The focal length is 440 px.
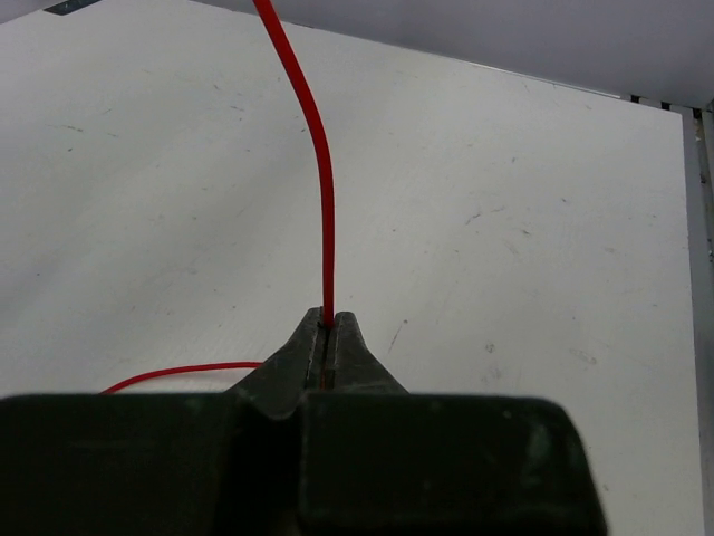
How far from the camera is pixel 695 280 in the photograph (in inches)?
10.97

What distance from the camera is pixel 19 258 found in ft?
0.886

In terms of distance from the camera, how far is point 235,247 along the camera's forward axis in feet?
0.926

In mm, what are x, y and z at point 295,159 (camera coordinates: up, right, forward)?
(89, -42, 344)

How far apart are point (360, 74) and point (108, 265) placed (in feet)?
0.990

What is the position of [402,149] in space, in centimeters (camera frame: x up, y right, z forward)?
(10.1, 4.4, 35.8)

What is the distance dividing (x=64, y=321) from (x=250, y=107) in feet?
0.785

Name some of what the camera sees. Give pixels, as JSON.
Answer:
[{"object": "cord", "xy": [328, 212]}]

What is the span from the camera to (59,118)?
369 mm

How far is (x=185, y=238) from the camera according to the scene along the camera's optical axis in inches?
11.26

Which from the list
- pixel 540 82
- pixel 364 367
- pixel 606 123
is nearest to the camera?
pixel 364 367

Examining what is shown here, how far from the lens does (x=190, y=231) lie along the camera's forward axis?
29.0 cm

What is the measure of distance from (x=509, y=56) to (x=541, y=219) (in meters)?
0.291

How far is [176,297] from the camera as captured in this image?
0.256 m

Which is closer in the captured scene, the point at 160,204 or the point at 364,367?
the point at 364,367

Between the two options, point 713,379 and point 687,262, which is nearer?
point 713,379

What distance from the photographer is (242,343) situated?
238mm

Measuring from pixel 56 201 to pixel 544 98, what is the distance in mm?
427
